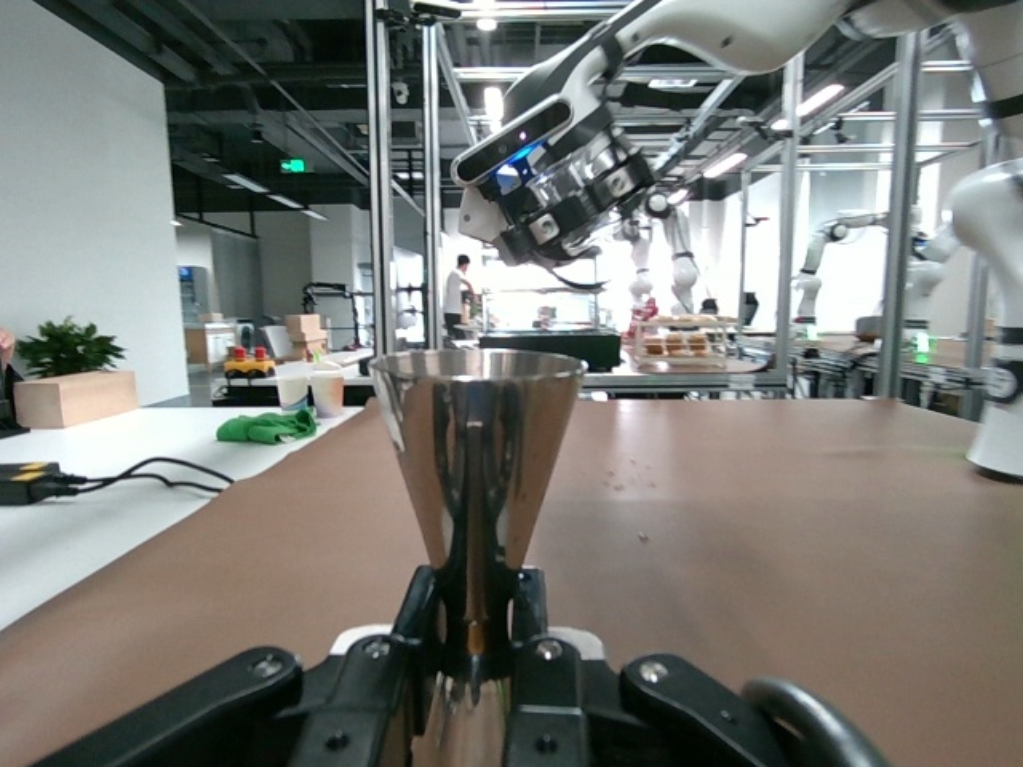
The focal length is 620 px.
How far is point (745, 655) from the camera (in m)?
0.384
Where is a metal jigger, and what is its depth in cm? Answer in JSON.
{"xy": [477, 419], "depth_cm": 11.7}
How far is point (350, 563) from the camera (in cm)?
53.5
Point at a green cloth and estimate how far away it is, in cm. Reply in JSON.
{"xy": [275, 427], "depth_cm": 109.5}
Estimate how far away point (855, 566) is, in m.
0.516
